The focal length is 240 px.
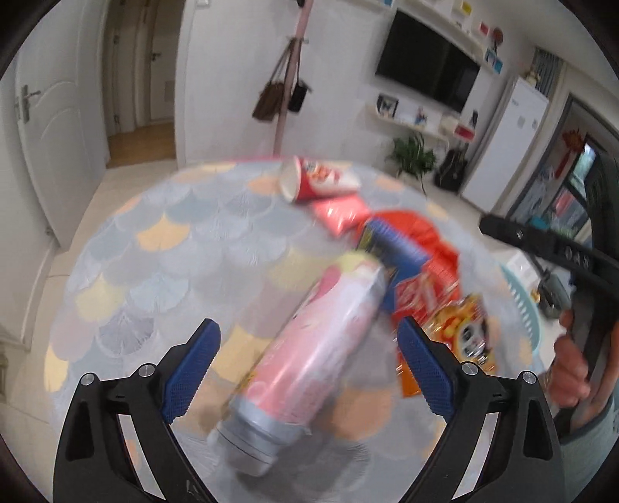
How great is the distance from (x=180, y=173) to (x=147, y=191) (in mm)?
56

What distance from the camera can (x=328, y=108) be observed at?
1.519 metres

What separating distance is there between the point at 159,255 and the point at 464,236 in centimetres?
41.9

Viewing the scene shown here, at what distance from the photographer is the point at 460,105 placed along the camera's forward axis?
1.598m

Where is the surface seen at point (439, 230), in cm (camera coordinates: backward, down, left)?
(-32.1, -3.9, -19.5)

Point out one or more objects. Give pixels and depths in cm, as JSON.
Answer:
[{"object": "pink packet", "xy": [341, 213], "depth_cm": 25.9}, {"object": "pink drink can", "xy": [310, 348], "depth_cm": 13.2}, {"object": "blue box", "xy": [391, 248], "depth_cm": 18.6}, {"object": "round scale-patterned rug", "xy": [163, 248], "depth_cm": 20.3}]

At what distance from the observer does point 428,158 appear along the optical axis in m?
1.739

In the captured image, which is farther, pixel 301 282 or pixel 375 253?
pixel 301 282

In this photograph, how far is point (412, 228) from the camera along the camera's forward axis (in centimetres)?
23.0

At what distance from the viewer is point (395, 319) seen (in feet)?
0.654

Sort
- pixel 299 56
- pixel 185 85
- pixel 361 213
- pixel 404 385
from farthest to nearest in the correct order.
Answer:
pixel 185 85 → pixel 299 56 → pixel 361 213 → pixel 404 385

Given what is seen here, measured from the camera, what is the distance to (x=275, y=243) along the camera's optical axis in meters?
0.237

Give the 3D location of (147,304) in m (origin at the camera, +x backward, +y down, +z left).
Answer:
(-0.165, 0.041, 0.138)

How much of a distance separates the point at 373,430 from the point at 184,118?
5.937 feet

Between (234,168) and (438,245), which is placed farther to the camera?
(234,168)

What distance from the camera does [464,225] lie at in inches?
76.60

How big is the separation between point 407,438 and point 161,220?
31.6 cm

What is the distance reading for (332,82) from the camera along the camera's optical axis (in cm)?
136.0
